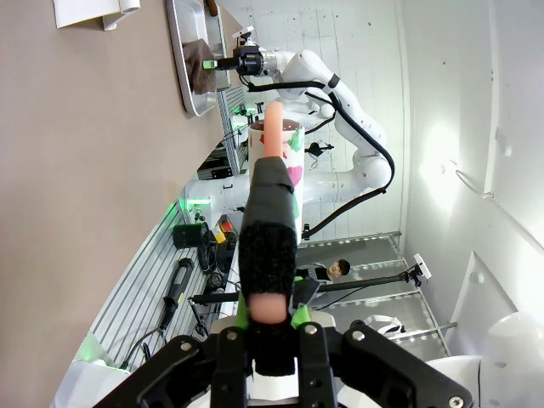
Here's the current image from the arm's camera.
Q1. What's the camera depth reading for the surface at 304,32? Round it.
A1. Roughly 3.6 meters.

Q2. What's the camera depth reading for the surface at 415,246? Round it.
A2. Roughly 4.2 meters.

Q3. What's the camera depth reading for the surface at 26,218? Round it.
A3. Roughly 0.2 meters.

Q4. What's the camera depth reading for the surface at 529,340? Round it.
A4. Roughly 0.3 meters.

Q5. What's the camera depth reading for the surface at 272,299? Round it.
A5. Roughly 0.1 meters.

